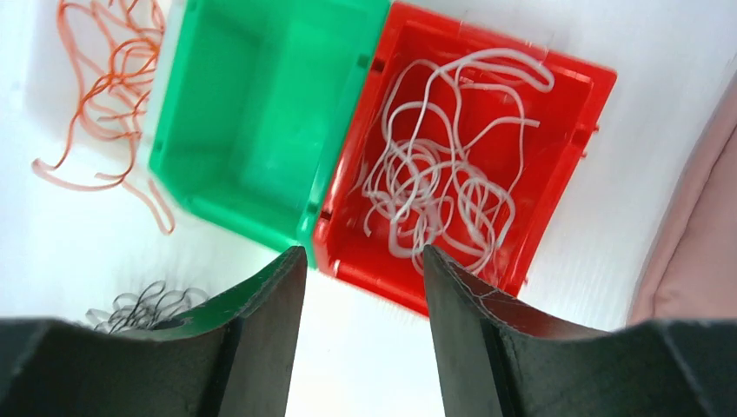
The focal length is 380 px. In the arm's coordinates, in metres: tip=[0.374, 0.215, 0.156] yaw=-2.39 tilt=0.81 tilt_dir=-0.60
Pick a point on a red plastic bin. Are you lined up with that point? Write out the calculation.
Red plastic bin: at (423, 35)
Going straight down, the gripper lands at: (402, 214)
Offset right in the image ≈ 0.017 m
Offset up in the image ≈ 0.105 m
Image right, in the arm's axes = (cos(yaw), sin(yaw)) = (cos(-2.39), sin(-2.39)) = (-0.731, -0.683)
Image up, in the arm's axes = (-sin(yaw), cos(yaw)) = (0.683, -0.731)
Move = offset right × image right + offset up × image up = 0.017 × (-0.731, -0.683) + 0.105 × (0.683, -0.731) = (0.059, -0.088) m
Goal = tip + move = (0.374, 0.215) + (0.059, -0.088) = (0.433, 0.127) m
Length of the move = √(0.059² + (-0.088)²) = 0.106 m
Lined up (within 0.02 m)? 0.106 ≥ 0.02, so no
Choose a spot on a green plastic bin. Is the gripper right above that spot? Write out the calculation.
Green plastic bin: at (269, 69)
Going straight down, the gripper lands at: (402, 214)
Offset right in the image ≈ -0.108 m
Offset up in the image ≈ 0.111 m
Image right, in the arm's axes = (cos(yaw), sin(yaw)) = (cos(-2.39), sin(-2.39)) = (-0.731, -0.683)
Image up, in the arm's axes = (-sin(yaw), cos(yaw)) = (0.683, -0.731)
Move = offset right × image right + offset up × image up = -0.108 × (-0.731, -0.683) + 0.111 × (0.683, -0.731) = (0.155, -0.007) m
Goal = tip + move = (0.374, 0.215) + (0.155, -0.007) = (0.529, 0.208) m
Length of the move = √(0.155² + (-0.007)²) = 0.155 m
Lined up (within 0.02 m)? 0.155 ≥ 0.02, so no
